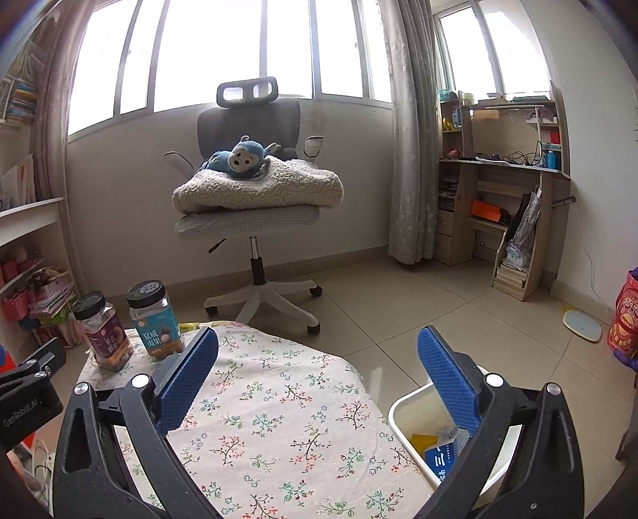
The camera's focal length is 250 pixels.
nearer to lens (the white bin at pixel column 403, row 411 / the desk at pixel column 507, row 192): the white bin
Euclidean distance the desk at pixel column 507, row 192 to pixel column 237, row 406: 175.3 centimeters
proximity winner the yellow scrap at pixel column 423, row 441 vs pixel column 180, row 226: the yellow scrap at pixel column 423, row 441
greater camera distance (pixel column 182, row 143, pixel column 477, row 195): pixel column 477, row 195
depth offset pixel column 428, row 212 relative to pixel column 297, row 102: 40.8 centimeters
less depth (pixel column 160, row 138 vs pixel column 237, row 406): pixel column 237, row 406
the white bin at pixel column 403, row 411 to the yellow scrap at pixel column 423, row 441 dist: 16.4 centimeters
